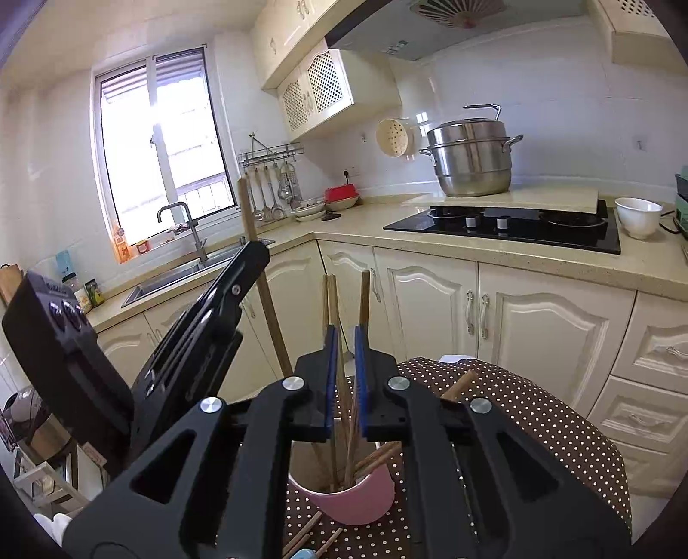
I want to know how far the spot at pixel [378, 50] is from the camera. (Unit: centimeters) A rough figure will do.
Roughly 87 cm from the viewpoint.
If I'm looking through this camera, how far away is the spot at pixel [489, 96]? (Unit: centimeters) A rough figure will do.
About 83 cm from the camera.
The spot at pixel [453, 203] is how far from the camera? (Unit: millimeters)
The spot at pixel [453, 203] sits about 740 mm away.
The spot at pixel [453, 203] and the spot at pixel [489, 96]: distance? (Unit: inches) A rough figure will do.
It comes to 24 in.
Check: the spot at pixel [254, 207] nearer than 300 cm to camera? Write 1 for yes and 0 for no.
1
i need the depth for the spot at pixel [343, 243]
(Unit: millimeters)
Estimated at 1087 mm.
